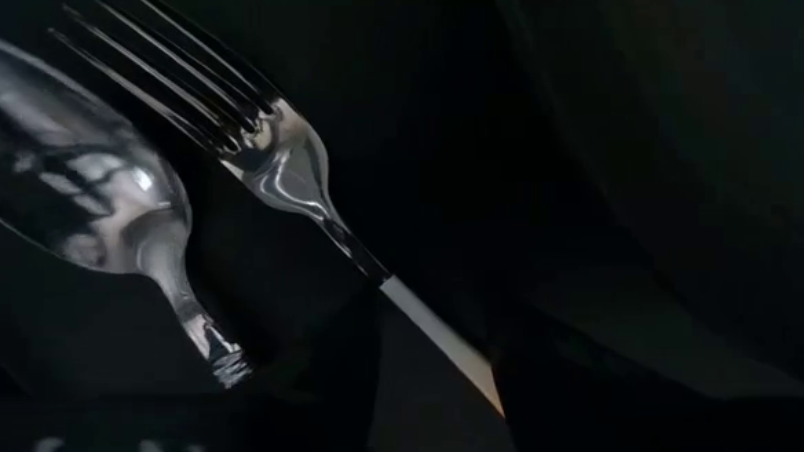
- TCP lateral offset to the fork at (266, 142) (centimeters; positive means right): -3.8
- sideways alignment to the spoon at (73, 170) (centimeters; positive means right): -8.1
